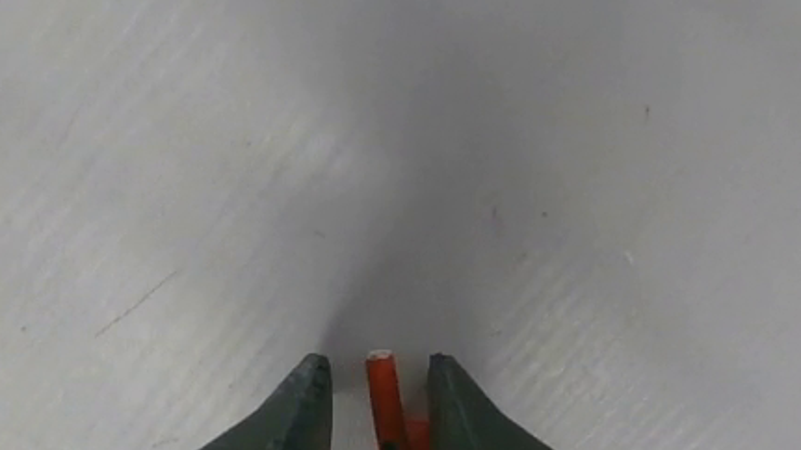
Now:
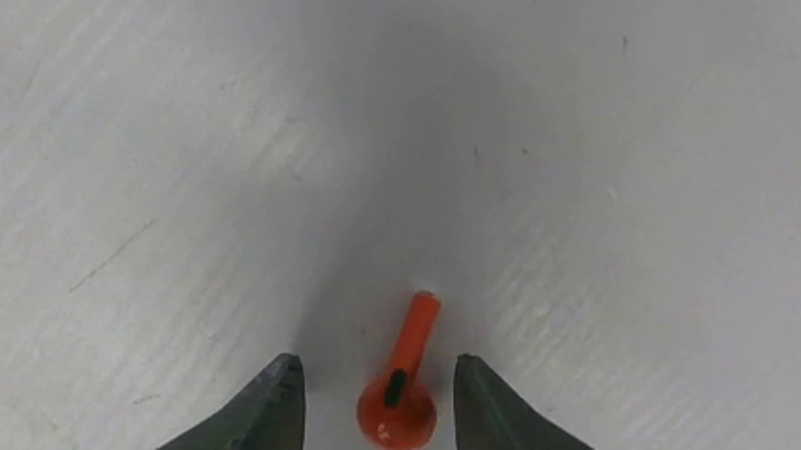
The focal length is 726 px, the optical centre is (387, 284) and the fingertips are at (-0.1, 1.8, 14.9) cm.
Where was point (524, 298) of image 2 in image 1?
[539, 358]
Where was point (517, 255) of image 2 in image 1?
[533, 315]
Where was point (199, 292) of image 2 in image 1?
[220, 341]
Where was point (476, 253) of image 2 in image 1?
[493, 312]
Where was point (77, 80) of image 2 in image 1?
[110, 134]
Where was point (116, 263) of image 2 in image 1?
[140, 310]
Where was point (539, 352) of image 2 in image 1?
[554, 410]
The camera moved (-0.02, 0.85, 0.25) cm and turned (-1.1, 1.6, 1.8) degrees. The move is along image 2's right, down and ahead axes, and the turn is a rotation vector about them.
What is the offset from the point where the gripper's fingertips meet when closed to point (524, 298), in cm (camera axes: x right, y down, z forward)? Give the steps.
Match in image 1: (539, 358)
Lens distortion: small
Corrected for the turn = (539, 358) rotated by (1.1, -1.6, -1.8) degrees = (520, 339)
Shift in y = 339 - 298 = 41 px
Pixels from centre = 339 - 284 = 55 px
Depth = (focal length · move down - pixels from centre · move ahead) / shift = (726 · 0.85 - 55 · 0.25) / 41 = (617.1 - 13.75) / 41 = 603.35 / 41 = 14.7 cm
Right of the camera = (x - centre x) · depth / focal length = (524 - 387) · 14.7 / 726 = 2.8 cm
Down from the camera = (y - centre y) · depth / focal length = (298 - 284) · 14.7 / 726 = 0.3 cm
Offset = (right, down, depth) - fingertips = (2.8, 0.3, 14.7) - (-0.1, 1.8, 14.9) = (2.9, -1.5, -0.2) cm
Between the fingers? maybe
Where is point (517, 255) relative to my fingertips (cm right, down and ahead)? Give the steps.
Match in image 1: (533, 315)
Lens distortion: small
Corrected for the turn = (533, 315) rotated by (1.1, -1.6, -1.8) degrees = (513, 297)
Shift in y = 297 - 255 = 42 px
Pixels from centre = 297 - 284 = 13 px
Depth = (focal length · move down - pixels from centre · move ahead) / shift = (726 · 0.85 - 13 · 0.25) / 42 = (617.1 - 3.25) / 42 = 613.85 / 42 = 14.6 cm
Right of the camera = (x - centre x) · depth / focal length = (517 - 387) · 14.6 / 726 = 2.6 cm
Down from the camera = (y - centre y) · depth / focal length = (255 - 284) · 14.6 / 726 = -0.6 cm
Offset = (right, down, depth) - fingertips = (2.6, -0.6, 14.6) - (-0.1, 1.8, 14.9) = (2.7, -2.4, -0.3) cm
Between the fingers? no
